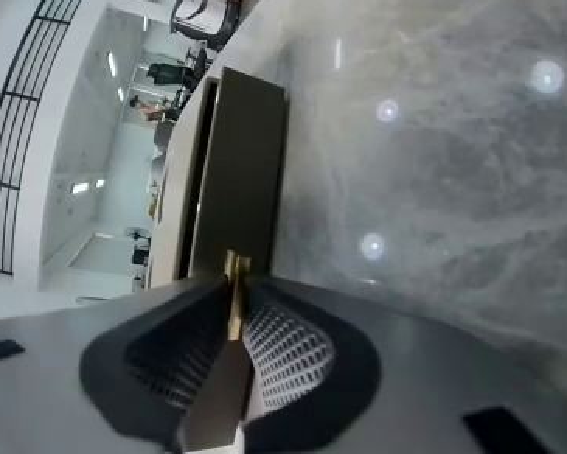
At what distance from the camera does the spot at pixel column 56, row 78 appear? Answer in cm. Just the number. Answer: 203.3
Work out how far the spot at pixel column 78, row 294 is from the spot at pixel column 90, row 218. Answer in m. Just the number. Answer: 2.505
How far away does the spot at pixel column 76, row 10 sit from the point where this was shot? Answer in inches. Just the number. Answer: 72.7
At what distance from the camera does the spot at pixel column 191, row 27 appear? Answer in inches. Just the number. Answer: 100.7
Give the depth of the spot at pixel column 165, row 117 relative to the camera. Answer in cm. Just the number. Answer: 276.9
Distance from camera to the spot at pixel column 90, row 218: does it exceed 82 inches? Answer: Yes
